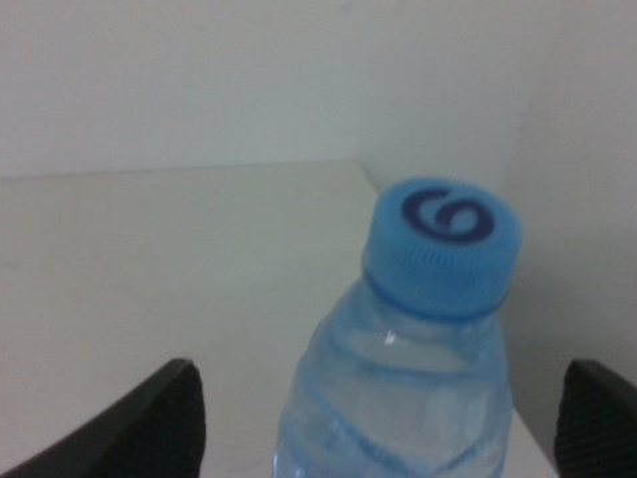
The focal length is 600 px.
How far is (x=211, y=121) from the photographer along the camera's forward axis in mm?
420

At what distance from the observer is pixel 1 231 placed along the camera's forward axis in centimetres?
35.4

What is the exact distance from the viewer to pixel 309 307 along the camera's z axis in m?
0.326

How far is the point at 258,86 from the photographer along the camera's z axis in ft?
1.357

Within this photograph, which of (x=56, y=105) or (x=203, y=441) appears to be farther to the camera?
(x=56, y=105)

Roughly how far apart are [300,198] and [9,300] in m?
0.185

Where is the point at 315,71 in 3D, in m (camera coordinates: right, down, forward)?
(-0.002, -0.117, 0.420)

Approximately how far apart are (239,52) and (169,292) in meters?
0.166

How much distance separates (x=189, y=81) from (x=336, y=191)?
0.123 meters

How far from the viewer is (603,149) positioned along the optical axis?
428 millimetres

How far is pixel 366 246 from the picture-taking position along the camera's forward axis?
0.377 m

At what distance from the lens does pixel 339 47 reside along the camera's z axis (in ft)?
1.358

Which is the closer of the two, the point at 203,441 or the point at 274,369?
the point at 203,441

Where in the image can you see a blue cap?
(443,244)

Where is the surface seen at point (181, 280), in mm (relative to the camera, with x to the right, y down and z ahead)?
(-75, 23, 336)

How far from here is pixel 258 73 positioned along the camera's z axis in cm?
40.7

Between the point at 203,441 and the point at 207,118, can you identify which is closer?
the point at 203,441

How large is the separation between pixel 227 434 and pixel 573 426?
18.0 centimetres
